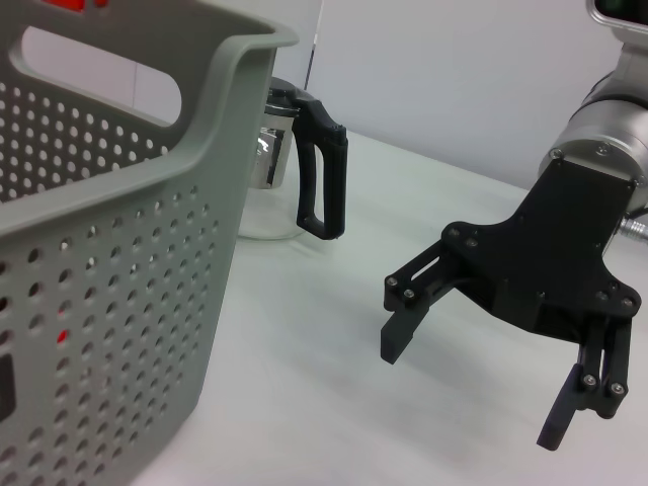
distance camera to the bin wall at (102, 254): 185 mm
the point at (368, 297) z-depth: 465 mm
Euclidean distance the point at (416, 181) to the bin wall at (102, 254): 587 mm
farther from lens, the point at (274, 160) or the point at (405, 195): The point at (405, 195)
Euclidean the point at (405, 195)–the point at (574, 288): 406 mm
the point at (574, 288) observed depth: 286 mm
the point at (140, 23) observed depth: 298 mm
